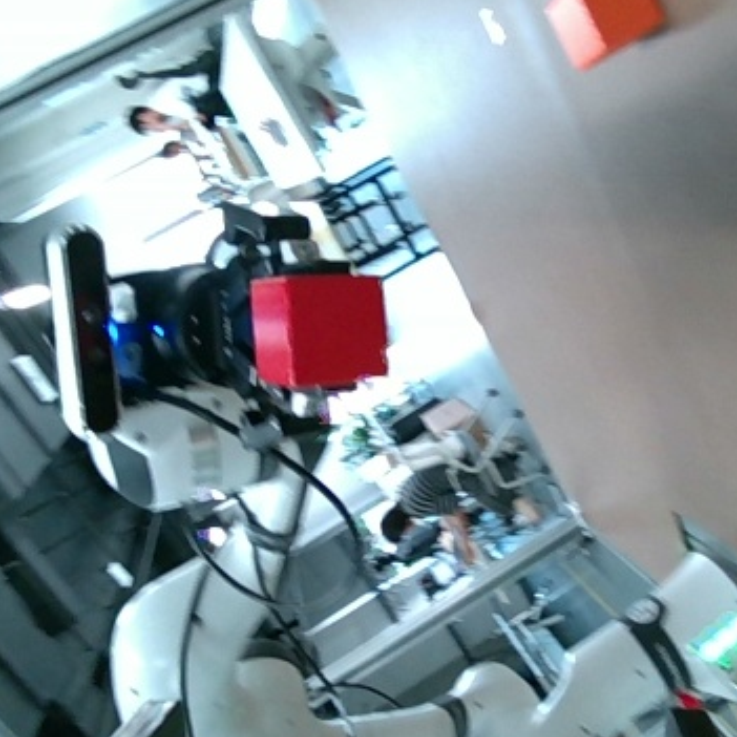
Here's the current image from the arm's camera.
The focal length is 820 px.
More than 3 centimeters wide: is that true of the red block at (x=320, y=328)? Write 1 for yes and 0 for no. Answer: 1
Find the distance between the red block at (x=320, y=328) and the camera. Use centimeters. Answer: 37.2
